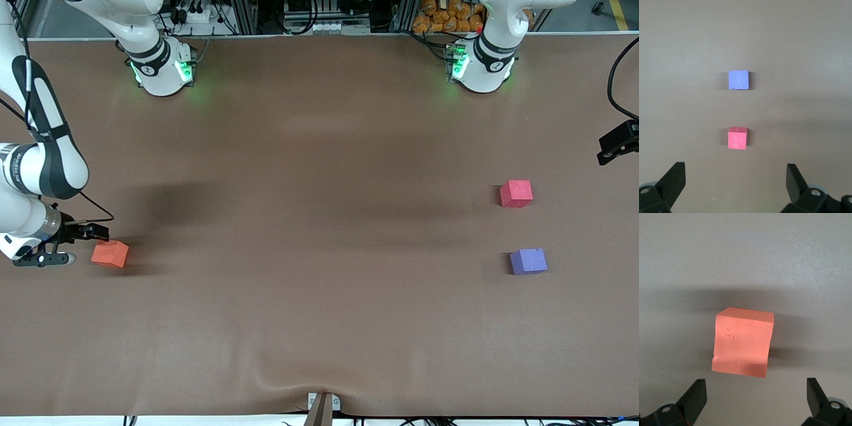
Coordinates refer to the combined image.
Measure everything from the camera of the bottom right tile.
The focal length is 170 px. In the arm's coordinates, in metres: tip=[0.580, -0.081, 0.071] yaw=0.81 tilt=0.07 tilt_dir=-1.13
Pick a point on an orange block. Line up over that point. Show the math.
Orange block: at (742, 343)
Spot straight below the gripper: (758, 371)
Offset right in the picture ≈ -0.017 m
Offset up in the picture ≈ 0.031 m
Picture right, in the arm's axes = (cos(yaw), sin(yaw)) = (cos(0.81), sin(0.81)) = (0.689, 0.724)
Picture up, in the arm's axes = (-sin(yaw), cos(yaw)) = (-0.724, 0.689)
Move = offset right · picture right + offset up · picture up = -0.017 · (0.689, 0.724) + 0.031 · (-0.724, 0.689) = (-0.034, 0.009) m
New position = tip + move = (0.580, -0.081) + (-0.034, 0.009) = (0.546, -0.072) m
Distance to move = √((-0.034)² + 0.009²) = 0.035 m
Lined up before the move (within 0.02 m)? 0.035 ≥ 0.02, so no
